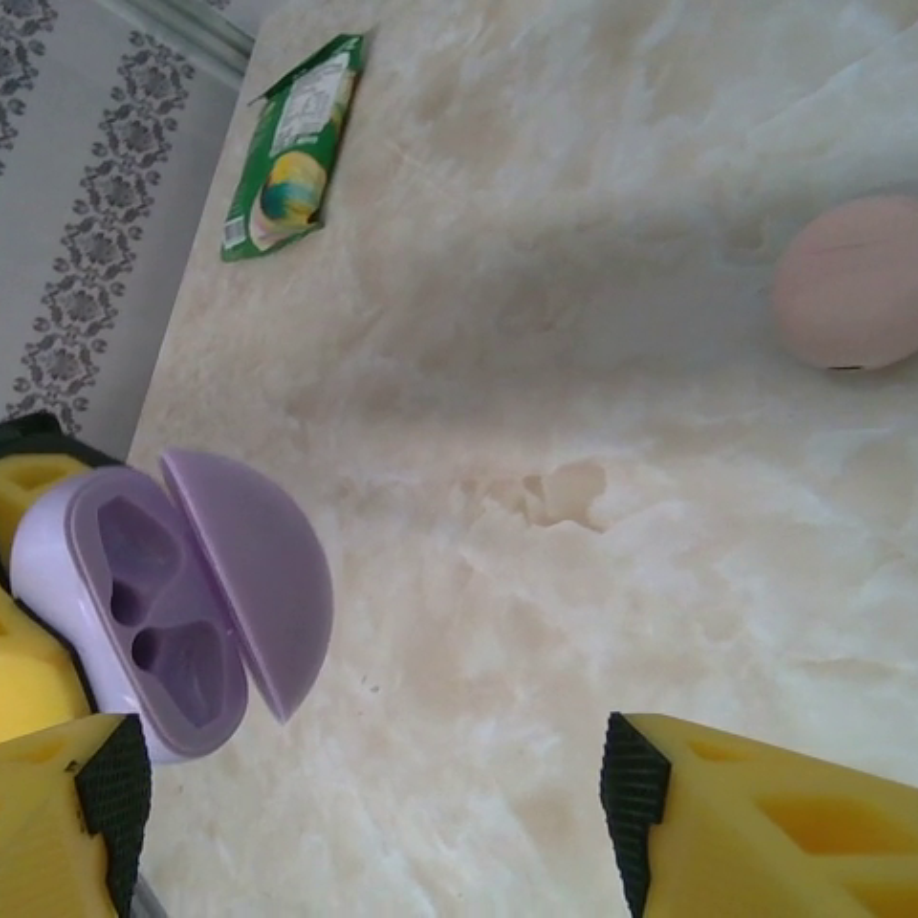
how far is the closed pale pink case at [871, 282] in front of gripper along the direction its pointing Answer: 13.4 cm
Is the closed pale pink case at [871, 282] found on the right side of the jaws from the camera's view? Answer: yes
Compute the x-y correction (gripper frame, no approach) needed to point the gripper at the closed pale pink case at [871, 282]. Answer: 13.4 cm right; 3.0 cm up
